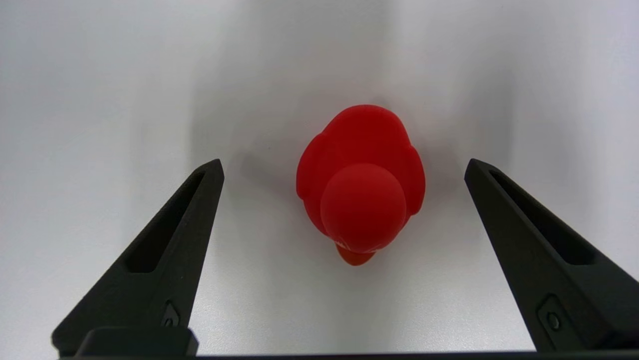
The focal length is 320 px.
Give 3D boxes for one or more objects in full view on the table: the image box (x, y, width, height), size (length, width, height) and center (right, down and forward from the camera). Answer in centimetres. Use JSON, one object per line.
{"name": "red rubber duck", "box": [297, 104, 128, 162], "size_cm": [4.5, 4.2, 3.6], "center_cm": [1.5, -0.1, 11.7]}

